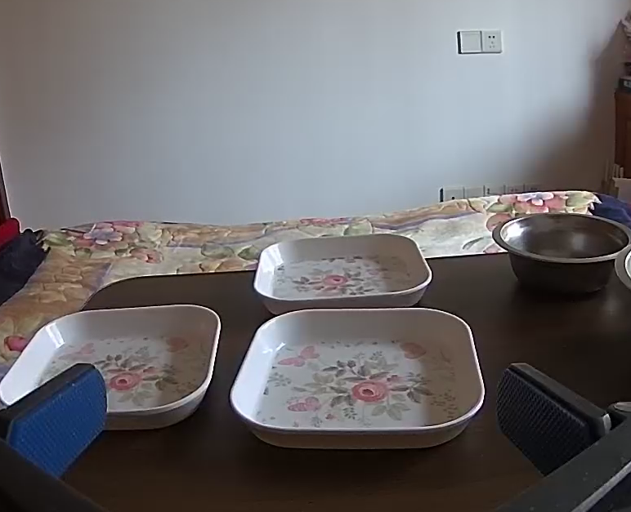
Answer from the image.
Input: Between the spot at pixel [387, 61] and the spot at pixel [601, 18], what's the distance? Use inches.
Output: 34.7 inches
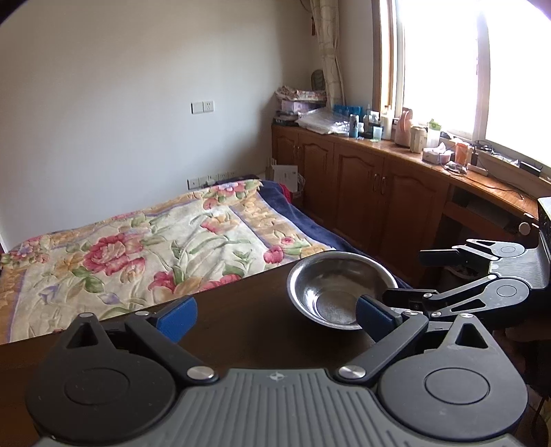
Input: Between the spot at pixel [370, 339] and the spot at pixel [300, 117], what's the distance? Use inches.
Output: 68.0 inches
